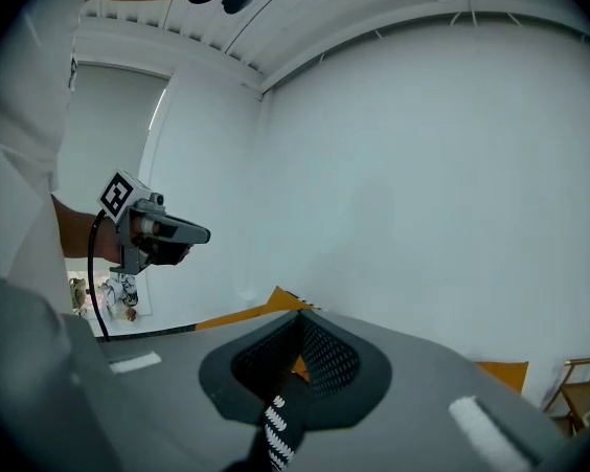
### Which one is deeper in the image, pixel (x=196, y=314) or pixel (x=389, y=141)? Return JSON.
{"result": "pixel (x=196, y=314)"}

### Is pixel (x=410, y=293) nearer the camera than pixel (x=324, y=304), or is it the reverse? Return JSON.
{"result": "pixel (x=410, y=293)"}

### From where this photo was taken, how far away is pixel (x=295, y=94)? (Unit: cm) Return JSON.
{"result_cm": 128}

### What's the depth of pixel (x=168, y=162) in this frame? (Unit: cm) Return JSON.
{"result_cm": 109}

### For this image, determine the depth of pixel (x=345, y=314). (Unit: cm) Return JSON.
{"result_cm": 87}

